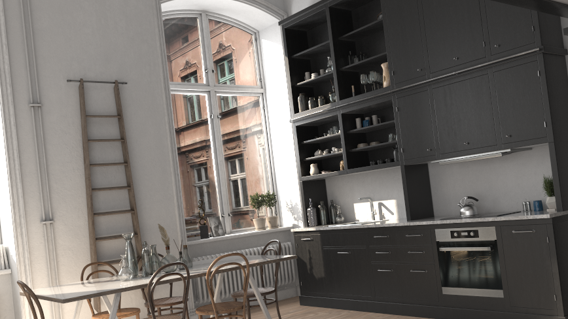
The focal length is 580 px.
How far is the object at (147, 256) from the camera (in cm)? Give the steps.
Edge pixels: (145, 241), (147, 276)
Actual size ≈ 31.1 cm
Size in the image = sqrt((147 - 145)^2 + (276 - 241)^2) = 35 px
Depth = focal length * actual size / size in the image = 580 * 31.1 / 35 = 515.4 cm
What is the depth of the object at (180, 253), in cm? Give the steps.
Edge pixels: (174, 239), (179, 261)
Actual size ≈ 21.5 cm
Size in the image = sqrt((179 - 174)^2 + (261 - 239)^2) = 23 px
Depth = focal length * actual size / size in the image = 580 * 21.5 / 23 = 542.2 cm
